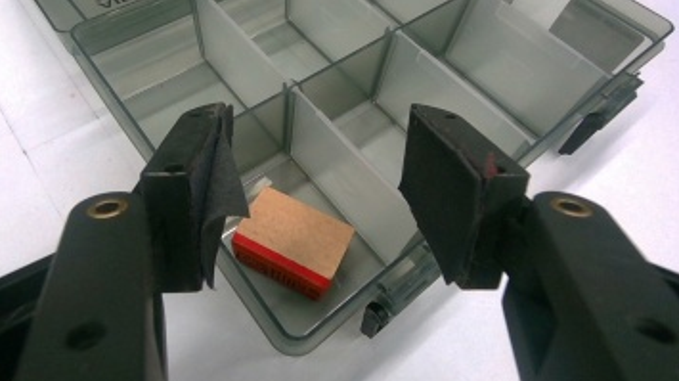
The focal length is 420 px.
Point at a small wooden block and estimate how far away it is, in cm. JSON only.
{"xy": [291, 240], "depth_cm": 13.6}
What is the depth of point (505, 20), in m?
0.168
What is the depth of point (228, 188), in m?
0.087
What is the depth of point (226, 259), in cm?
10.7
